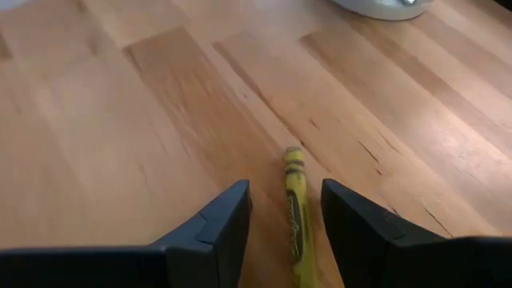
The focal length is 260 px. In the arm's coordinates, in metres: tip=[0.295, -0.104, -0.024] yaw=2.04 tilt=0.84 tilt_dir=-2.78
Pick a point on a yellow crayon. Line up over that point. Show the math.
Yellow crayon: pixel (295, 210)
Where the gripper would land: (285, 188)
Error right in the picture ~ 0.001 m
Error up in the picture ~ -0.012 m
Picture right, in the arm's axes = (cos(yaw), sin(yaw)) = (cos(2.04), sin(2.04)) = (-0.452, 0.892)
Picture up, in the arm's axes = (-sin(yaw), cos(yaw)) = (-0.892, -0.452)
Move = error right * picture right + error up * picture up = 0.001 * (-0.452, 0.892) + (-0.012) * (-0.892, -0.452) = (0.010, 0.006) m
New position = tip + move = (0.295, -0.104) + (0.010, 0.006) = (0.305, -0.098) m
Length of the move = sqrt(0.010**2 + 0.006**2) = 0.012 m
Lined up before moving (within 0.02 m)? 0.012 < 0.02, so yes
